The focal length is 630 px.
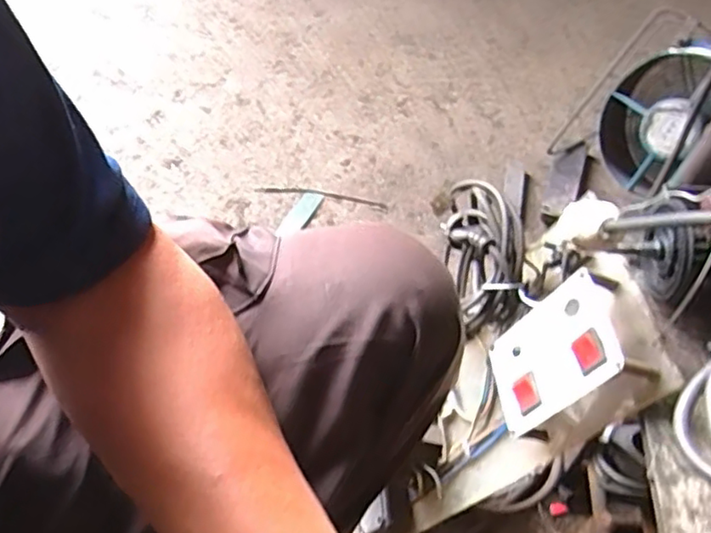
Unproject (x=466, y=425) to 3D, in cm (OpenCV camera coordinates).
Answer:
(11.0, 15.8, 62.9)

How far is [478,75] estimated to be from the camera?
46.86 inches

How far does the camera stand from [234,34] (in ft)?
4.20

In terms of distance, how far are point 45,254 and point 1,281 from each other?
0.03 m

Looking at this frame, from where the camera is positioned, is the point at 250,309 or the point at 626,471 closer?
the point at 250,309

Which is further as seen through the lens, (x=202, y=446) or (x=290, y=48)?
(x=290, y=48)

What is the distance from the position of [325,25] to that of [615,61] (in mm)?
557

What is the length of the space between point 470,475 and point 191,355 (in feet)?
1.26

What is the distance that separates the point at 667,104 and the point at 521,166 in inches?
9.26

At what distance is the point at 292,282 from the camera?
0.35 m

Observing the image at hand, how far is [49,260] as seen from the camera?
0.30m

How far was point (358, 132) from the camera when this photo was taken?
1093mm

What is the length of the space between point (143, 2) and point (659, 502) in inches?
54.25

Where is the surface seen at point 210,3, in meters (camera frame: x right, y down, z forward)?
(-0.318, -0.575, 1.353)

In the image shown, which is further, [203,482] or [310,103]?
[310,103]

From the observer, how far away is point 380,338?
0.34 meters

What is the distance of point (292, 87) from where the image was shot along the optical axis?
3.833 feet

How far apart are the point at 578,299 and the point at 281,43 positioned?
956 millimetres

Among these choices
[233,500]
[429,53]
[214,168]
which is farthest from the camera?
[429,53]

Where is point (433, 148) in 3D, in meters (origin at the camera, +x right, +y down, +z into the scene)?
(0.133, -0.203, 1.081)

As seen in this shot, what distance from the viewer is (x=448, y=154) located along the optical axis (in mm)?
1064

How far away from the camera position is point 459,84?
1.17 meters

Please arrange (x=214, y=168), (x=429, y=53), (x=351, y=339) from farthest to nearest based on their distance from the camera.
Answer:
(x=429, y=53) → (x=214, y=168) → (x=351, y=339)
